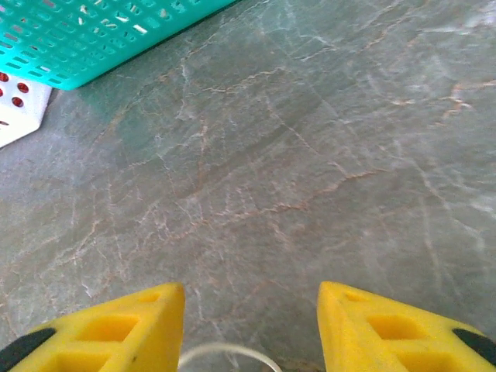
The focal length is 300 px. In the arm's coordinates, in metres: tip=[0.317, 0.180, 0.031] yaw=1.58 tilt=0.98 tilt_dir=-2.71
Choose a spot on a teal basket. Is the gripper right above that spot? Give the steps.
Teal basket: pixel (59, 44)
Where the gripper would land: (278, 299)
Error right in the image ≈ -0.124 m
Error up in the image ≈ 0.151 m
Image right, in the arm's axes = (cos(yaw), sin(yaw)) = (cos(1.58), sin(1.58)) = (-0.009, 1.000)
Image up, in the arm's axes = (-sin(yaw), cos(yaw)) = (-1.000, -0.009)
Move = error right × image right + error up × image up = -0.124 × (-0.009, 1.000) + 0.151 × (-1.000, -0.009) = (-0.150, -0.125) m
Target = tip + move = (0.317, 0.180) + (-0.150, -0.125) = (0.167, 0.055) m
Distance to move = √((-0.150)² + (-0.125)²) = 0.195 m
Lined up (within 0.02 m)? 0.195 ≥ 0.02, so no
